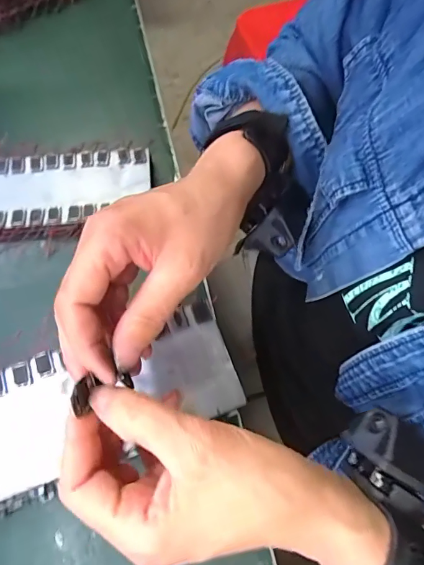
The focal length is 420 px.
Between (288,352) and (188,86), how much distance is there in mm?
1220

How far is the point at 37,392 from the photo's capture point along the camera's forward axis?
0.283 meters

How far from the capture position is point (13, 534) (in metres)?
0.300

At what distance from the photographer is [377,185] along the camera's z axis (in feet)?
0.786

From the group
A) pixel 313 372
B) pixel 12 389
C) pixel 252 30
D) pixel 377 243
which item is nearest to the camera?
pixel 377 243

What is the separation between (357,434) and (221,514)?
0.314 feet

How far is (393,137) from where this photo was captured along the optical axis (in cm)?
22.6

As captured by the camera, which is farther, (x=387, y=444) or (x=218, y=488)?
(x=387, y=444)

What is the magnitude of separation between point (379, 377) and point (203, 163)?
17.5 cm

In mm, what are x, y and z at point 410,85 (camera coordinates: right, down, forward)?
(101, -101, 216)

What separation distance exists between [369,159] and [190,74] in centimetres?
138.8

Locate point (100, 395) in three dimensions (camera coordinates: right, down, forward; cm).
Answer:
(-5.5, 5.5, 20.2)

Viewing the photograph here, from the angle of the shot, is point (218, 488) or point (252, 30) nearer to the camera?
point (218, 488)

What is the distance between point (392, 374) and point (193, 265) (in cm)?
14.2

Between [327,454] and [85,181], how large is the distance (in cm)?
35.7

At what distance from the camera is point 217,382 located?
0.288 meters

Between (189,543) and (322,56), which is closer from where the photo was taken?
(189,543)

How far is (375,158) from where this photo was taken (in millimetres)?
237

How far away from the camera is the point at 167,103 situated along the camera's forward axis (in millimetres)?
1351

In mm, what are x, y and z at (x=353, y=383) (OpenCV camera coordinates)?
(101, 72, 301)

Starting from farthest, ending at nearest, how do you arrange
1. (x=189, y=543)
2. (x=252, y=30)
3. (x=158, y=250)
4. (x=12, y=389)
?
(x=252, y=30), (x=12, y=389), (x=158, y=250), (x=189, y=543)

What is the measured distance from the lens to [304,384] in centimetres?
43.9

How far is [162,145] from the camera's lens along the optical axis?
44.7 cm
